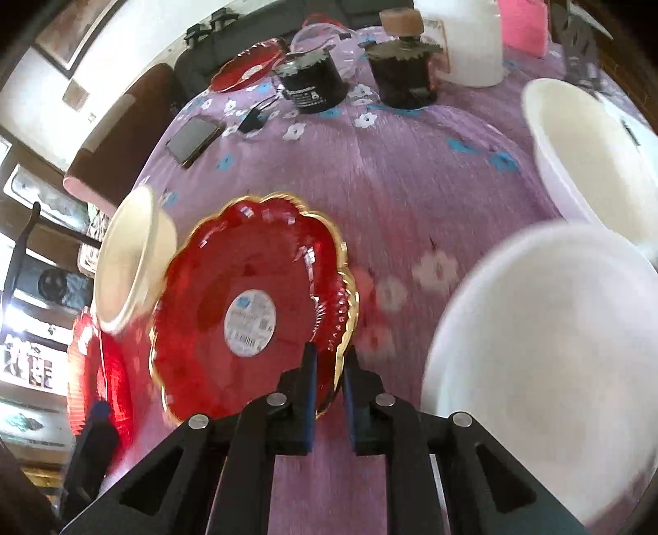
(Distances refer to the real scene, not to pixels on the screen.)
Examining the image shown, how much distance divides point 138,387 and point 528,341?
1.059 ft

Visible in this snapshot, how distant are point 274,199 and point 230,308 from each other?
8.1 cm

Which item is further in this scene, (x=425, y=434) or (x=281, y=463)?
(x=281, y=463)

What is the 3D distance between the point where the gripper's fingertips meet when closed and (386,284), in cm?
5.1

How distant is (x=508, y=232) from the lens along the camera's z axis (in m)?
0.123

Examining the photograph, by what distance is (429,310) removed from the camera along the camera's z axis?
129mm

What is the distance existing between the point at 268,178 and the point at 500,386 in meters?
0.228

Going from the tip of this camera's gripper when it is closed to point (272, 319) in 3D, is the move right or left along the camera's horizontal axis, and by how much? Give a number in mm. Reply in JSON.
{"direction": "left", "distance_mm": 34}

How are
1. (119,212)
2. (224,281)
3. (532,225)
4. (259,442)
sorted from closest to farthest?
(259,442) < (532,225) < (224,281) < (119,212)

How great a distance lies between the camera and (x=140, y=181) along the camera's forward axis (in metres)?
0.341

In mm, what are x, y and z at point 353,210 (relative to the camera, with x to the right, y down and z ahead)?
(19, -49, 164)

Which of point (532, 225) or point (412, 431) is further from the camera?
point (532, 225)

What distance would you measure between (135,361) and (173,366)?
0.110 metres

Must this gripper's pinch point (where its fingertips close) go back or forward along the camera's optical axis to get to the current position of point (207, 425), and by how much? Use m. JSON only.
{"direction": "back", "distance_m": 0.066}

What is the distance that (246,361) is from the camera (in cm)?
15.4

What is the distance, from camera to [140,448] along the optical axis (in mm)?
169

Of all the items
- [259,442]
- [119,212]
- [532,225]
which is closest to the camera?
[259,442]

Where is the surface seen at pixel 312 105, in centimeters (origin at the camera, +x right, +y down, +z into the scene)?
(-1.3, -18.5, 21.7)

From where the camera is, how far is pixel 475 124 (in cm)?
14.9

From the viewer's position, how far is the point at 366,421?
7.1 cm

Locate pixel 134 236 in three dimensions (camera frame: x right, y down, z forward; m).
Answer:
(-0.231, -0.057, 0.239)

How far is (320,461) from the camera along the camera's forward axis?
0.399 feet

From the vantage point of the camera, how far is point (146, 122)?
3.039 ft

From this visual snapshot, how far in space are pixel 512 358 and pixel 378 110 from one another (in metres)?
0.221

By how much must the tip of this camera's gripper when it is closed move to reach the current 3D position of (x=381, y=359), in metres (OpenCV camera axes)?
(0.029, 0.005, 0.001)

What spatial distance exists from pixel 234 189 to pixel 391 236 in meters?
0.157
